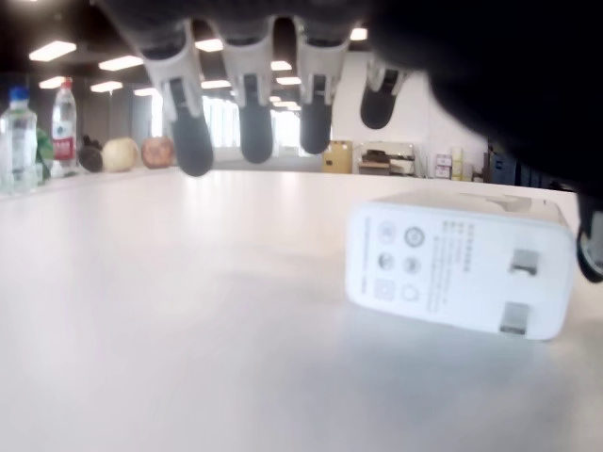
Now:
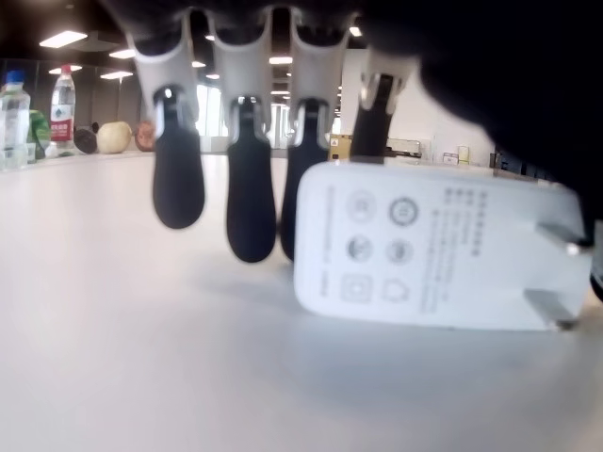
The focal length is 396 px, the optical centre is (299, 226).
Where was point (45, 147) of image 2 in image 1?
[50, 167]
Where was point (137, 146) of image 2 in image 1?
[143, 163]
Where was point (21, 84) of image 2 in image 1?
[25, 102]
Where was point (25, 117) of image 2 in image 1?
[33, 137]
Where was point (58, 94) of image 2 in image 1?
[59, 111]
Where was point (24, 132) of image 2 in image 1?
[32, 152]
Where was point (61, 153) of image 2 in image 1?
[67, 173]
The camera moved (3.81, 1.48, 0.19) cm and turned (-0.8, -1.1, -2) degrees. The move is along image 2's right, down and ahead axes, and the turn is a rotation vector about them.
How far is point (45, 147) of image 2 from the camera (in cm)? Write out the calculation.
Match in image 1: (50, 167)
Lens distortion: too large to triangulate
Depth by eye ~ 64.8 cm
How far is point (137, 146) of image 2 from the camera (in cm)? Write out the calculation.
Match in image 1: (143, 163)
Lens distortion: too large to triangulate
Depth by eye ~ 75.9 cm
